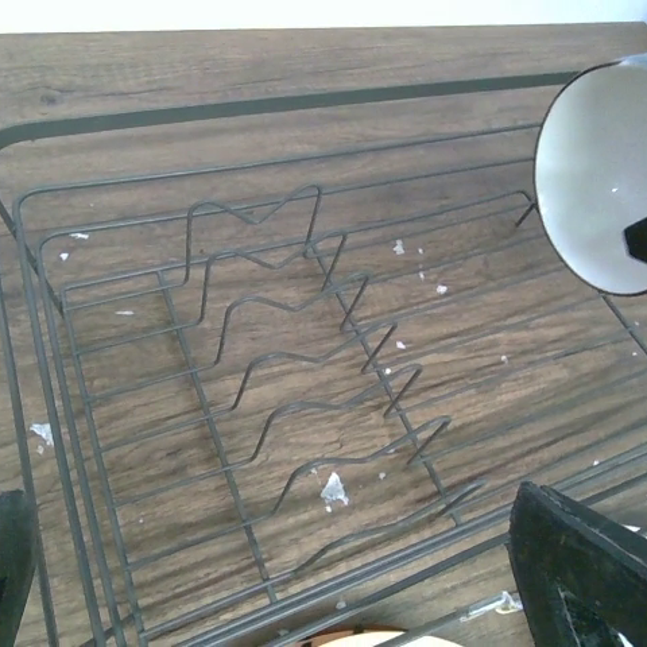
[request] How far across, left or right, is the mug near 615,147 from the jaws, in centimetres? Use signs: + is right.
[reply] 16.7
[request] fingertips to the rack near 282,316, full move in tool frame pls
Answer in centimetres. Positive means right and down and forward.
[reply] [0.8, 7.0, 25.3]
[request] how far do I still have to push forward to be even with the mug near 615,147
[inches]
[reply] 7.6
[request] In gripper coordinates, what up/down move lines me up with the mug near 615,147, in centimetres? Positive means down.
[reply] -4.5
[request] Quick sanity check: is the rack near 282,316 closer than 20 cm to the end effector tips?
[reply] No
